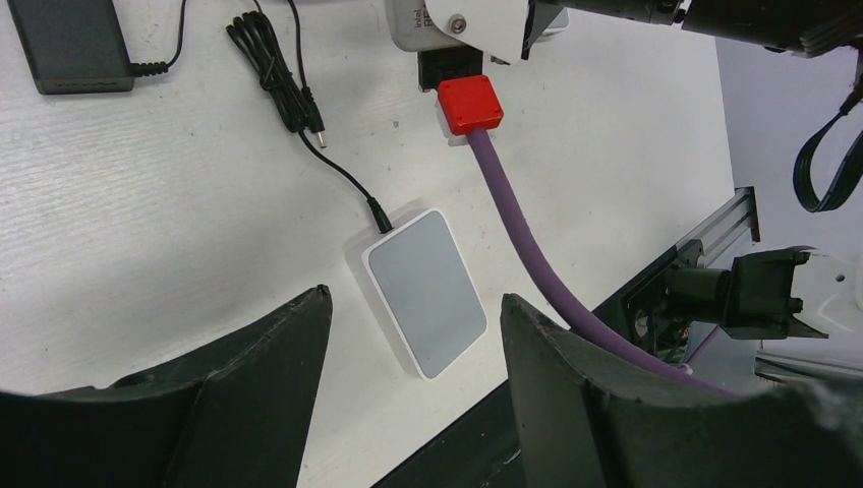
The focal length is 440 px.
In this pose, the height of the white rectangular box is 2 cm.
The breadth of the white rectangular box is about 7 cm.
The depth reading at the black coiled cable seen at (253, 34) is 23 cm.
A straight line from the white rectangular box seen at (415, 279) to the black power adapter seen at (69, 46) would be 20 cm long.
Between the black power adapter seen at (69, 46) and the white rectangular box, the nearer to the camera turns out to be the black power adapter.
